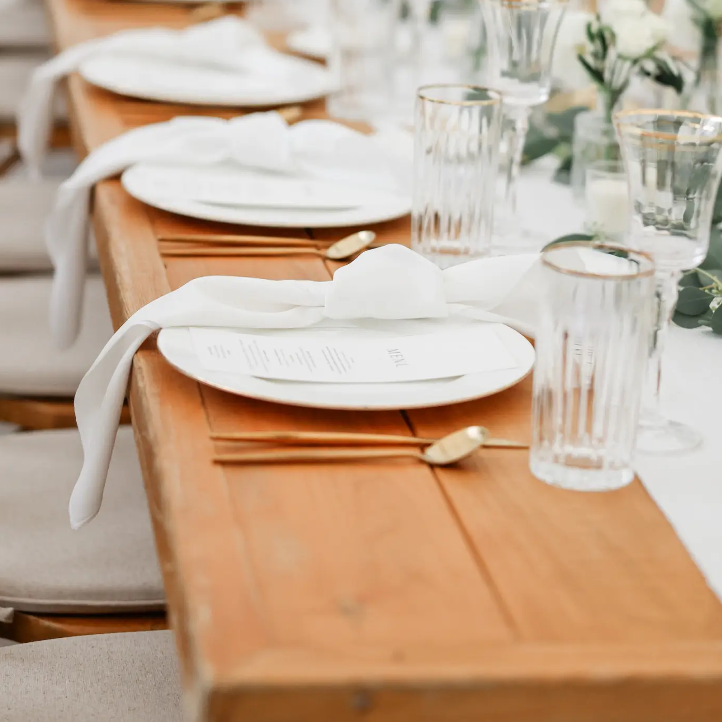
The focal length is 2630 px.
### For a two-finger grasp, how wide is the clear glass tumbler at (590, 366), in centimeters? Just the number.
6.8

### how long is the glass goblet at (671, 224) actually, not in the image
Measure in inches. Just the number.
9.1

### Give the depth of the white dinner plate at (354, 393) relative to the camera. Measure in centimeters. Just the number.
176.0

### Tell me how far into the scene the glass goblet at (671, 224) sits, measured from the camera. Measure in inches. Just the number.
70.0

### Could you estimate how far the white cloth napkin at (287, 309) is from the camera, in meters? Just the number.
1.885

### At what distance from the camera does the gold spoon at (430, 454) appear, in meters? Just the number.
1.714

